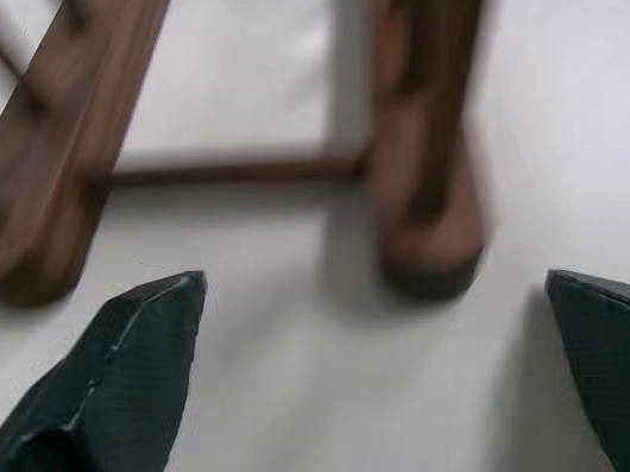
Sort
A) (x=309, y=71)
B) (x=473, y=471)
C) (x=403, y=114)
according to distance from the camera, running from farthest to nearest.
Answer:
(x=309, y=71)
(x=403, y=114)
(x=473, y=471)

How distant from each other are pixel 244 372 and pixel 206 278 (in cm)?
2.4

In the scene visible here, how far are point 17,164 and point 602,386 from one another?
140 mm

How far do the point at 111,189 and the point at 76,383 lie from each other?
0.082m

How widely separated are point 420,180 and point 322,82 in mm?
66

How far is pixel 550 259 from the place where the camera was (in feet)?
0.331

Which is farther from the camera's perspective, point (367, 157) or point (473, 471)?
point (367, 157)

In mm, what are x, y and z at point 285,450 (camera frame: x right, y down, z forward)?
(-5, 40, 87)

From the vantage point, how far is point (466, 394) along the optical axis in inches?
3.52

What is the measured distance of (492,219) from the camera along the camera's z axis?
106 mm

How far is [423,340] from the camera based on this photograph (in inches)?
3.83

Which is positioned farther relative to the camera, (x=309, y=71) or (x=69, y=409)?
(x=309, y=71)

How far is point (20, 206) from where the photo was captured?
0.380 ft

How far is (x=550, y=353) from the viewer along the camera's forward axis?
9.4 cm

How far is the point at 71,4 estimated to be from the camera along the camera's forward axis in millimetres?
156

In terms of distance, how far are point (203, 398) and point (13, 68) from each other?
10.8 cm

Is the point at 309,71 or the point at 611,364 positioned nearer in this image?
the point at 611,364

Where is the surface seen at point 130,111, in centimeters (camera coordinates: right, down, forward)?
(-5.8, -3.9, 15.1)

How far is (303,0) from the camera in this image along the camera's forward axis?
168 mm

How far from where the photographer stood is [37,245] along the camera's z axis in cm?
11.1

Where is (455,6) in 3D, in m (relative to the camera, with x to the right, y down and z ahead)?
(0.019, -0.031, 0.062)

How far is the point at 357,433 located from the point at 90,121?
10.8cm

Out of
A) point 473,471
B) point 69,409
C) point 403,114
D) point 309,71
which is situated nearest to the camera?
point 69,409
